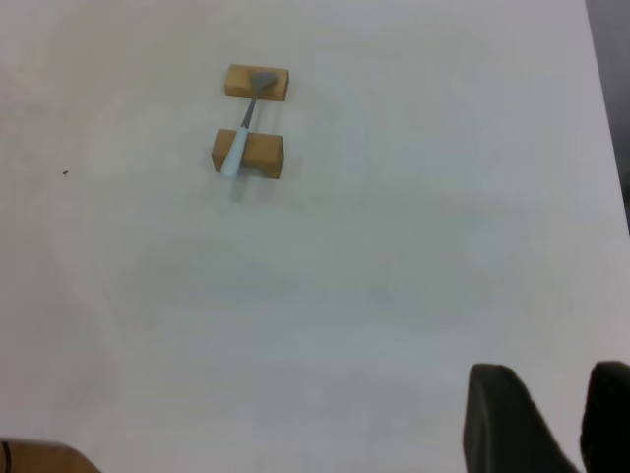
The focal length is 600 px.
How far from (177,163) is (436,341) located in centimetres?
29.4

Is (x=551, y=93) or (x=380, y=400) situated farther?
(x=551, y=93)

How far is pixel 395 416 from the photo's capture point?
0.459 meters

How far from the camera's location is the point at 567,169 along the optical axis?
0.568 meters

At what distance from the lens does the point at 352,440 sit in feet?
1.478

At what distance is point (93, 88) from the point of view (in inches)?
24.67

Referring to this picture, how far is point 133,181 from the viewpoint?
22.40 inches

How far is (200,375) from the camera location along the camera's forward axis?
47.7 cm

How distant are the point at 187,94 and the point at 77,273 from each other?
21.9 cm

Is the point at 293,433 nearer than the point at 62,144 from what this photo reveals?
Yes

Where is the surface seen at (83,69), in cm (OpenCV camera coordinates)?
(-24.0, -18.3, 64.0)

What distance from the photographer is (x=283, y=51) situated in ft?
2.130

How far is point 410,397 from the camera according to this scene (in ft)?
1.528

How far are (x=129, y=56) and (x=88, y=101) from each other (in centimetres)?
7.2

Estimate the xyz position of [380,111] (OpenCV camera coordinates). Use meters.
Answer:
(0.071, -0.131, 0.606)

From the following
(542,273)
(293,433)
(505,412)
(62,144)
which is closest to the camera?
(505,412)

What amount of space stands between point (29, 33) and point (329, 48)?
13.08 inches

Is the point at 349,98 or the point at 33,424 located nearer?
the point at 33,424

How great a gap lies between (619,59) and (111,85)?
0.649 metres

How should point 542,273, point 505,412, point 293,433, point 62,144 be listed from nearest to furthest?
point 505,412 < point 293,433 < point 542,273 < point 62,144

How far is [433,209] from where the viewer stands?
549mm

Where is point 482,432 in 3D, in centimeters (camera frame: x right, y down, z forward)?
(2.9, 3.2, 10.2)

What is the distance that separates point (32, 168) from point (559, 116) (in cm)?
51.6
